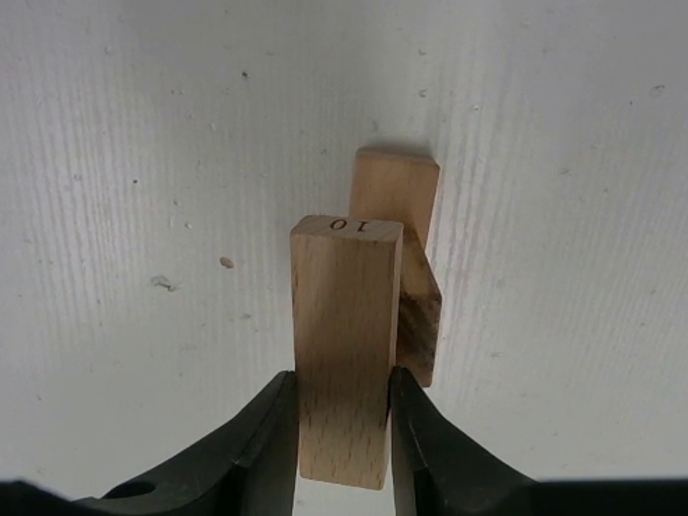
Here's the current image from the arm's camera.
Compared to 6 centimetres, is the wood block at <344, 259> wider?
no
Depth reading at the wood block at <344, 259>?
12.7 centimetres
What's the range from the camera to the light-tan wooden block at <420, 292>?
17.8 centimetres
